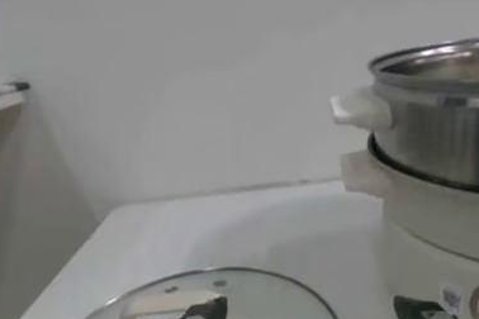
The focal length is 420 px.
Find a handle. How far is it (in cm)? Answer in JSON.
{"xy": [360, 109], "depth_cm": 33.5}
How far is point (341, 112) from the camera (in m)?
0.341
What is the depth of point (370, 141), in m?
0.393
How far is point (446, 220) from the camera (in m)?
0.310
